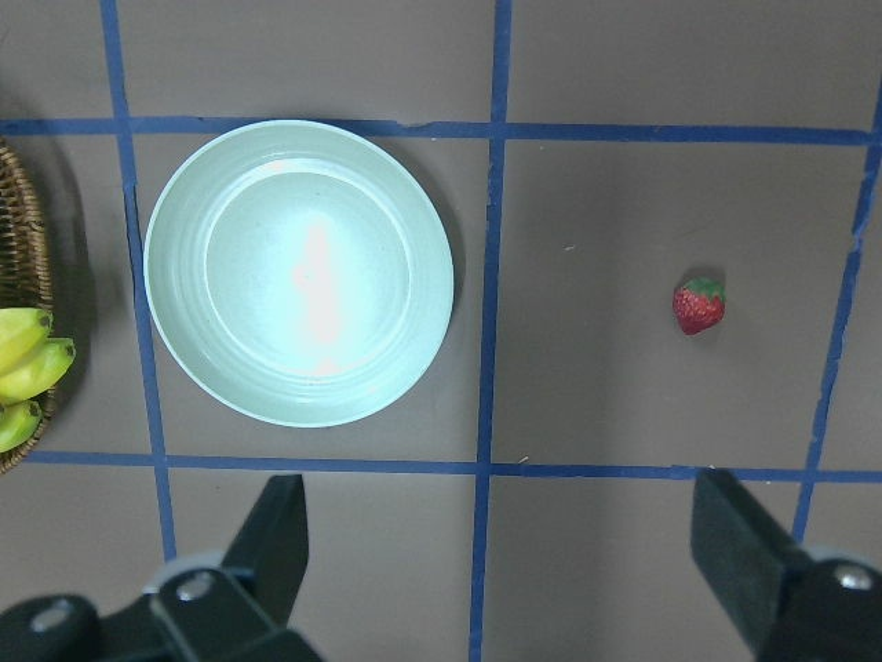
**Compared with the small red strawberry located at (699, 299), is the plate located at (298, 268) the object that calls for a narrower grip from the robot hand?**
no

**A case fits the small red strawberry located at (699, 299) snugly. Would there be room to spare if the plate located at (298, 268) were put in it instead?**
no

**Would shoving the plate located at (298, 268) rightward bring it closer to the middle of the picture?**
yes

